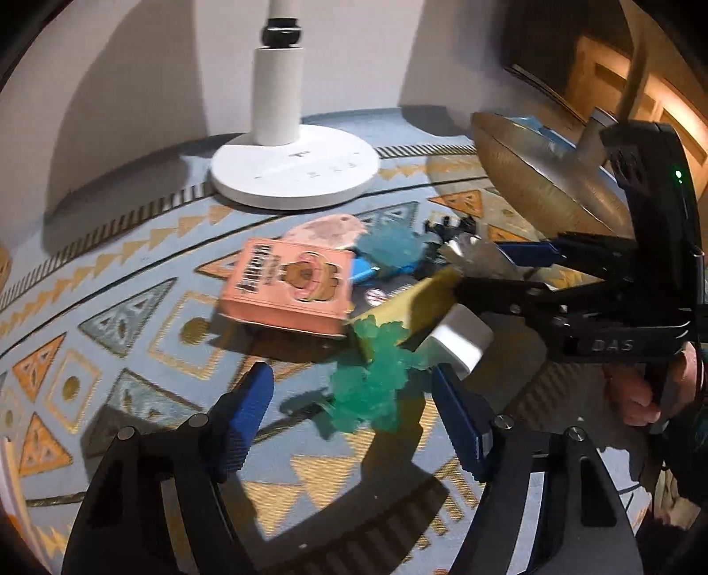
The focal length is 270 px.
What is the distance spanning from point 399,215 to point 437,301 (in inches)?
3.78

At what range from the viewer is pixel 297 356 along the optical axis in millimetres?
130

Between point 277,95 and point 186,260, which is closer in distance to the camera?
point 186,260

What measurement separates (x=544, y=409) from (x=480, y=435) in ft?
0.336

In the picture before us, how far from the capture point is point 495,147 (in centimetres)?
19.4

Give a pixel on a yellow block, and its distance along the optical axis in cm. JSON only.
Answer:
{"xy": [412, 305], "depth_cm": 13.7}

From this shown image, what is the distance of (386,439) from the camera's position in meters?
0.112

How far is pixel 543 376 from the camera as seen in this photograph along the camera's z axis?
0.456 ft

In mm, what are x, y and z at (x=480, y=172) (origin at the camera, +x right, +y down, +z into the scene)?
(170, -161, 301)

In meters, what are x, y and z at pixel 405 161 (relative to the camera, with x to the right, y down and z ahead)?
(0.061, -0.150, 0.276)

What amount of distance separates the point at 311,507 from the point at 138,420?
94mm

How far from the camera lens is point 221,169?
19.3 centimetres

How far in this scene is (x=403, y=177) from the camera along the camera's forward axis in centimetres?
25.1

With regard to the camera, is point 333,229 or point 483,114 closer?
point 333,229

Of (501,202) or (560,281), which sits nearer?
(560,281)

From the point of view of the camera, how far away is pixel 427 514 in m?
0.090

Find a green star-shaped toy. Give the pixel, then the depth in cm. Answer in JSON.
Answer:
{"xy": [371, 385], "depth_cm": 10.3}

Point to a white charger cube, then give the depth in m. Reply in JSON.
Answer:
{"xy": [458, 338], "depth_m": 0.118}

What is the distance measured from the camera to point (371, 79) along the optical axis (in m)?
0.283

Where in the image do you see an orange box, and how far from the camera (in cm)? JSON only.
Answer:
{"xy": [290, 284], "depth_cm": 11.6}

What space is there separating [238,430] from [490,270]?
146 millimetres
